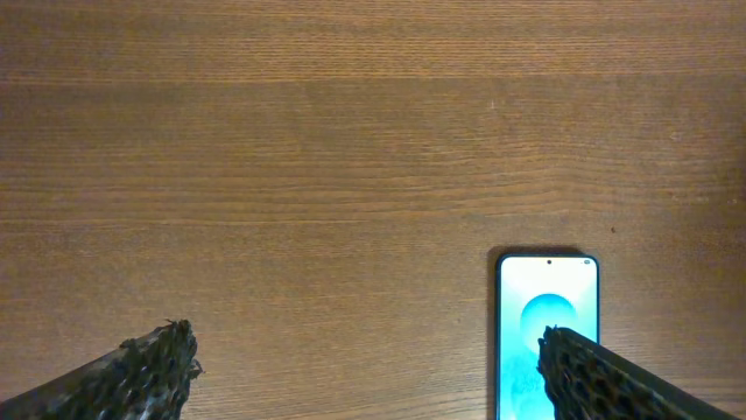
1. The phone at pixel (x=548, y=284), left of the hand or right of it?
Right, as far as I can tell.
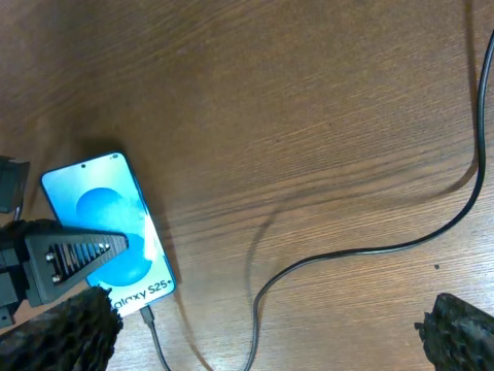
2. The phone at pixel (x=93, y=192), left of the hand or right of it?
Left, as far as I can tell.
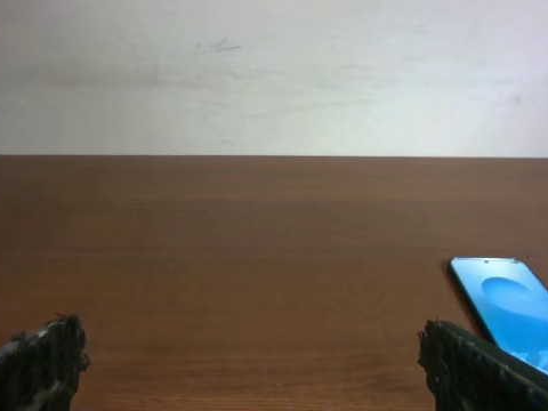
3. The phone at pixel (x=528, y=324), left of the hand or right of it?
Right, as far as I can tell.
